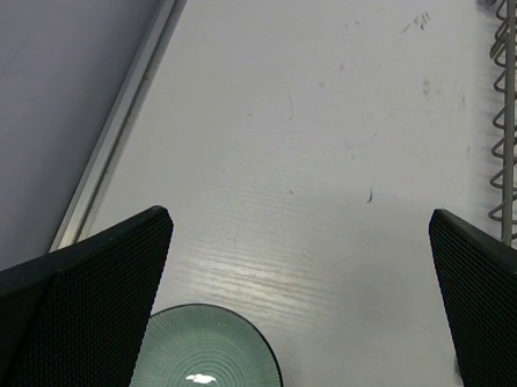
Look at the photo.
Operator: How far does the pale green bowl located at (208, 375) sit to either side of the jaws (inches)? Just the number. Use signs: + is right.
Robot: -2.8
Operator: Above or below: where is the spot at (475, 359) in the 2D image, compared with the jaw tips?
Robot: below
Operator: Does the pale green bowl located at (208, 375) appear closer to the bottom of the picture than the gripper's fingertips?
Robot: yes
